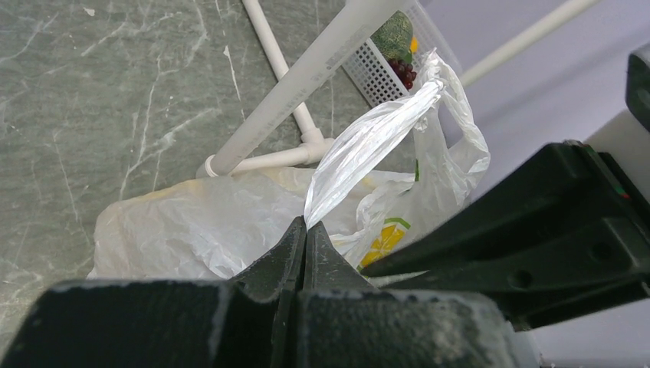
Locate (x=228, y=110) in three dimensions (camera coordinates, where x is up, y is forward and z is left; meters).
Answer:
(0.111, 0.480, 0.139)

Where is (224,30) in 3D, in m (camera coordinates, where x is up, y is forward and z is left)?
(0.253, 0.533, 0.161)

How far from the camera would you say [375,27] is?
21.2 cm

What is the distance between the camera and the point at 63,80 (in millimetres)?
359

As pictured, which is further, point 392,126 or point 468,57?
point 468,57

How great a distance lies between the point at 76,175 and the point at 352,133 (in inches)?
12.92

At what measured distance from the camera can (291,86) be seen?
0.258 metres

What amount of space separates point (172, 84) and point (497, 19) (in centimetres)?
79.8

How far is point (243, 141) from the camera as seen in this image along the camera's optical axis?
1.054 ft

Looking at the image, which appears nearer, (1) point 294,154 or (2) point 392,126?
(2) point 392,126

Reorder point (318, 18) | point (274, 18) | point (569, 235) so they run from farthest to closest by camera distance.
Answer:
1. point (318, 18)
2. point (274, 18)
3. point (569, 235)

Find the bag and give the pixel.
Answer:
[207, 226]

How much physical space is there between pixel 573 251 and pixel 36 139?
438 mm

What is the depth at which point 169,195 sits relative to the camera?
1.230 ft

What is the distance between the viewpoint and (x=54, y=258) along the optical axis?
30.1cm

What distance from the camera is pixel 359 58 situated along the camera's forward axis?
651 millimetres

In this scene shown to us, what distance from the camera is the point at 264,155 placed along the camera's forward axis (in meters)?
0.493

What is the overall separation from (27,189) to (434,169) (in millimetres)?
362
